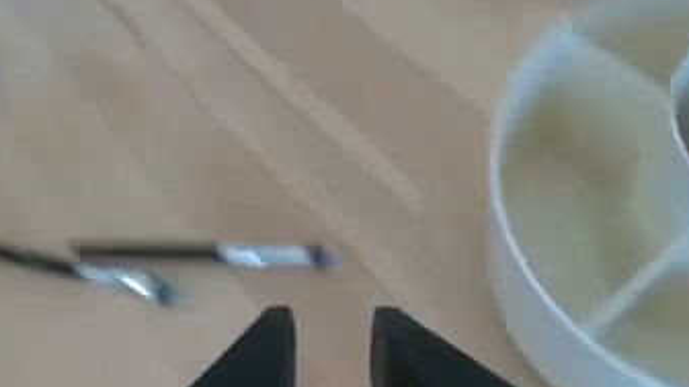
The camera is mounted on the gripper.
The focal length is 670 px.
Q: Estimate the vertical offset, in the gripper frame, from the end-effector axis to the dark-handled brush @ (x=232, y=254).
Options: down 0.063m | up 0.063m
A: down 0.063m
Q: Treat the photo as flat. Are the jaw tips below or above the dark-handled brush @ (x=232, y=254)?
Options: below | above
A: below
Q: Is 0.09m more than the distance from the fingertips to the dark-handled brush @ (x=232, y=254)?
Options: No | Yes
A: No
